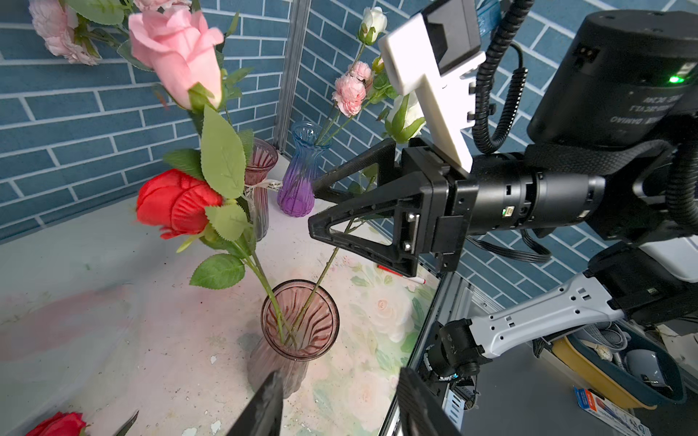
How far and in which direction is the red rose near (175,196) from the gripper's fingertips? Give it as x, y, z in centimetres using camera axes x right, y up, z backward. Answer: (-12.0, 8.0, -8.6)
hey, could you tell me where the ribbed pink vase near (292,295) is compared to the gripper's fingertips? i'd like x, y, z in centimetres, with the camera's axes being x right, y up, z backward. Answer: (-6.3, -2.2, -23.4)
